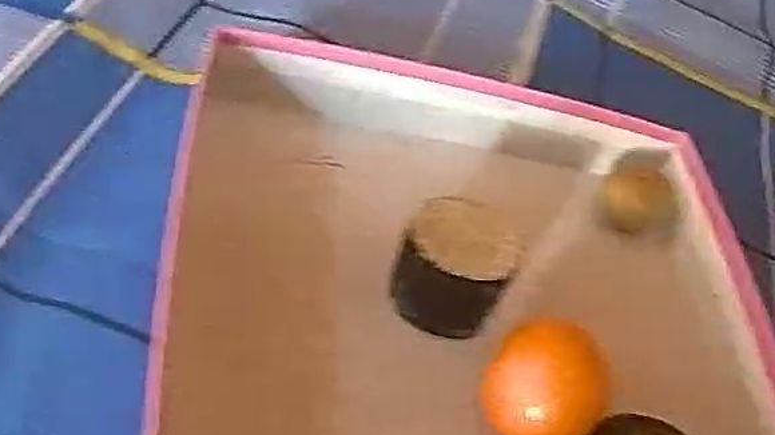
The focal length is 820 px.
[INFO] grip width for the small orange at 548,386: 3.6 centimetres.
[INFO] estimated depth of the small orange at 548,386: 21.1 centimetres.
